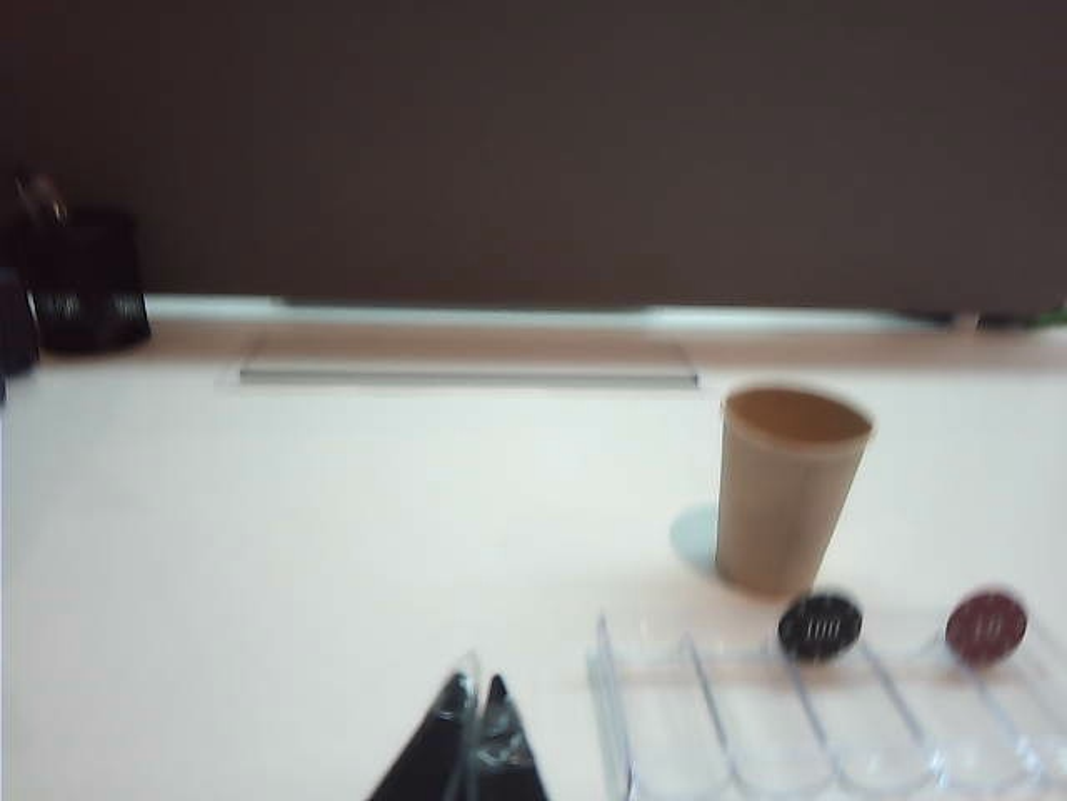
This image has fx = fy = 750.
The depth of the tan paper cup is 35 centimeters.
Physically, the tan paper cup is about 11 centimeters in length.
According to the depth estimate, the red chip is 35 centimeters from the camera.
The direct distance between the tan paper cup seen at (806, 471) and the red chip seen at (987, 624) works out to 11 centimeters.
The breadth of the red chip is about 4 centimeters.
